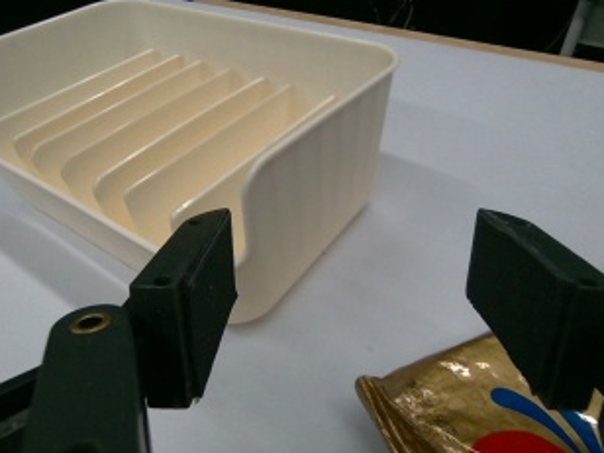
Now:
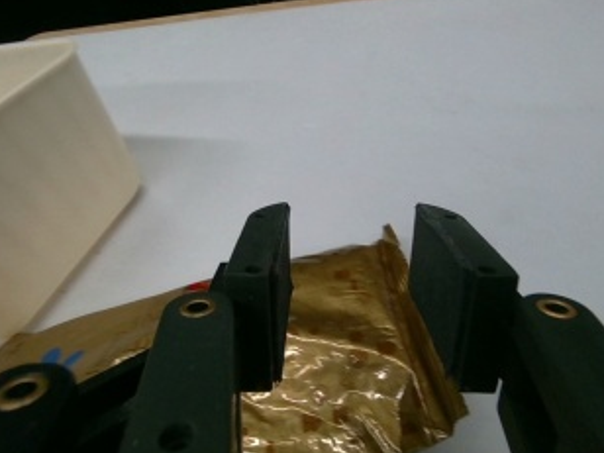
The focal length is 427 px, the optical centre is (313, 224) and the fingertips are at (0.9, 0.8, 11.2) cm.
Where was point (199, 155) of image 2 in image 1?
[423, 184]
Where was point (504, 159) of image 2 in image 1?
out of view
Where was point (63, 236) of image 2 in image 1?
[319, 231]
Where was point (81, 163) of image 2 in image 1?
[355, 168]
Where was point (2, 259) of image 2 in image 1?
[286, 242]
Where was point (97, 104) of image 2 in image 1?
[383, 116]
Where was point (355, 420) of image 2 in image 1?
out of view
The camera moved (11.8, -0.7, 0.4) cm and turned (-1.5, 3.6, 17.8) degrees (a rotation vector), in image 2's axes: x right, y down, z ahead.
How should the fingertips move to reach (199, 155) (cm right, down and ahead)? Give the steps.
In image 1: (423, 184)
Lens distortion: small
Corrected for the turn = (423, 184) rotated by (1.5, -3.6, -17.8) degrees = (377, 146)
Parallax in x = 377 - 199 = 178 px
Pixels from centre = 377 - 313 = 64 px
Depth = (focal length × move right - pixels from centre × move ahead) / parallax = (427 × 11.8 - 64 × 0.4) / 178 = (5038.6 - 25.6) / 178 = 5013 / 178 = 28.2 cm
Right of the camera = (x - centre x) × depth / focal length = (199 - 313) × 28.2 / 427 = -7.5 cm
Down from the camera = (y - centre y) × depth / focal length = (155 - 224) × 28.2 / 427 = -4.6 cm
Offset = (right, down, depth) - fingertips = (-7.5, -4.6, 28.2) - (0.9, 0.8, 11.2) = (-8.4, -5.4, 17.0) cm
Between the fingers? no
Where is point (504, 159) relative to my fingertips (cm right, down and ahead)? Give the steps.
In image 1: out of view, so can't triangulate
Depth ≈ 21.8 cm
Right of the camera = (x - centre x) × depth / focal length = (504 - 313) × 21.8 / 427 = 9.8 cm
Down from the camera = (y - centre y) × depth / focal length = (159 - 224) × 21.8 / 427 = -3.3 cm
Offset = (right, down, depth) - fingertips = (9.8, -3.3, 21.8) - (0.9, 0.8, 11.2) = (8.9, -4.1, 10.6) cm
Between the fingers? no
